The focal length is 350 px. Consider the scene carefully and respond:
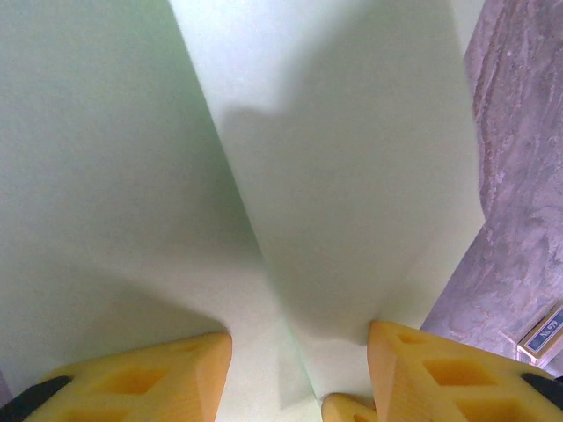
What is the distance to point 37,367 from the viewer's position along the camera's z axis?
6.5cm

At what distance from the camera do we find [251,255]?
0.080 m

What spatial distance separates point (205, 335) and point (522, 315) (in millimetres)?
279

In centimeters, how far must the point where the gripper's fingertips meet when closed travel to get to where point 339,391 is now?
5.5

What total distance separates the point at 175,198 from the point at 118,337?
33 mm

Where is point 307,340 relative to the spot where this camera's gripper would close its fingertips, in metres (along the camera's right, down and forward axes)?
(0.005, 0.006, 0.016)

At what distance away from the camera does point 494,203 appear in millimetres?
136

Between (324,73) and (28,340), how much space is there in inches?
2.90

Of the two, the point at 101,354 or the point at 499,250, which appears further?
the point at 499,250

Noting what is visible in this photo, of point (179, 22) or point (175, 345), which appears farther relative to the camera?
point (175, 345)

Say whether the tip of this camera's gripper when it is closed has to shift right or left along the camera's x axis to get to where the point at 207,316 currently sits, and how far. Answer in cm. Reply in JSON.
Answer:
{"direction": "left", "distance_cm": 2.0}

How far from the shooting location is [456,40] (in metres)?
0.080

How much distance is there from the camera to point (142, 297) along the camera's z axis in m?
0.070

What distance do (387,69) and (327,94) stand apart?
1.7cm

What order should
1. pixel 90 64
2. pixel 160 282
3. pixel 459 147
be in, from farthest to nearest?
pixel 459 147 → pixel 160 282 → pixel 90 64

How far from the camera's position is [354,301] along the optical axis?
10.6 cm

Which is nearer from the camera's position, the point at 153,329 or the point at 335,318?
the point at 153,329

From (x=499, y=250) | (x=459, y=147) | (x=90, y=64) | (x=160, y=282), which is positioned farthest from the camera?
(x=499, y=250)

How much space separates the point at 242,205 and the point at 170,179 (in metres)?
0.016

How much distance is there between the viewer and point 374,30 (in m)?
0.068

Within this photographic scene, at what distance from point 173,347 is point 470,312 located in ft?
0.572

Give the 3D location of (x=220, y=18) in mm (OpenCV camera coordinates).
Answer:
(-10, -29, 51)

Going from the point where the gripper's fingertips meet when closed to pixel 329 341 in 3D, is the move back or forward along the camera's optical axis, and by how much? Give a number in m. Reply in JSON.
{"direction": "forward", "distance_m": 0.018}

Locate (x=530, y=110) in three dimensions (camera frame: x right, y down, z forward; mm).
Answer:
(81, -34, 113)

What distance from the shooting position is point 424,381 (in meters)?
0.061

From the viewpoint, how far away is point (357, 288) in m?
0.103

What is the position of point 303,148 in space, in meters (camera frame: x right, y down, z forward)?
(0.004, -0.013, 0.072)
